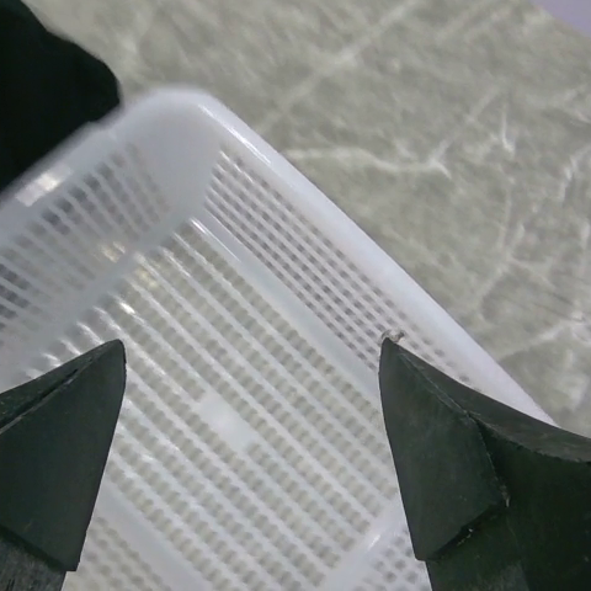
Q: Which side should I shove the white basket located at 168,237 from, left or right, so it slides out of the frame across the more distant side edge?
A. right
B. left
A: B
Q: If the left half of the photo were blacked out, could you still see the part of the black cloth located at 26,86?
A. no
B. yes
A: A
